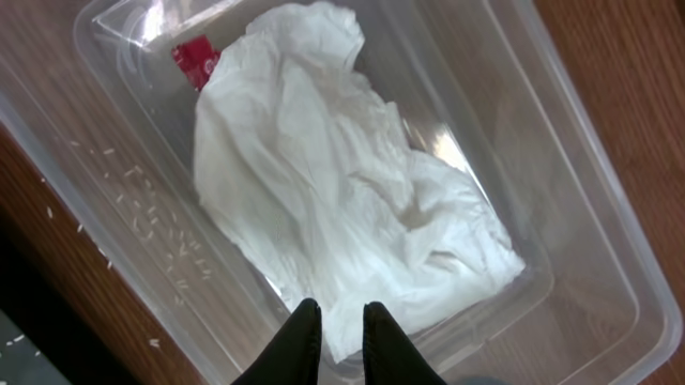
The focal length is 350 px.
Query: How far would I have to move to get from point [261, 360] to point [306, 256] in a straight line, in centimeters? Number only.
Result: 15.2
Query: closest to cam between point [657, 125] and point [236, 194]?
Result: point [236, 194]
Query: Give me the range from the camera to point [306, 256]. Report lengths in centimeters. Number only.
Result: 21.4
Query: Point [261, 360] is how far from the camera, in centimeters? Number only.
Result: 6.2
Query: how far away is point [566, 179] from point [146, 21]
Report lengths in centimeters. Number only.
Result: 30.6
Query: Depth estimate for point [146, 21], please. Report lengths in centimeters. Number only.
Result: 21.3
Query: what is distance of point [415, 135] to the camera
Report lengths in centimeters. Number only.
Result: 23.7
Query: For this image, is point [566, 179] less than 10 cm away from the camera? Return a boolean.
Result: false
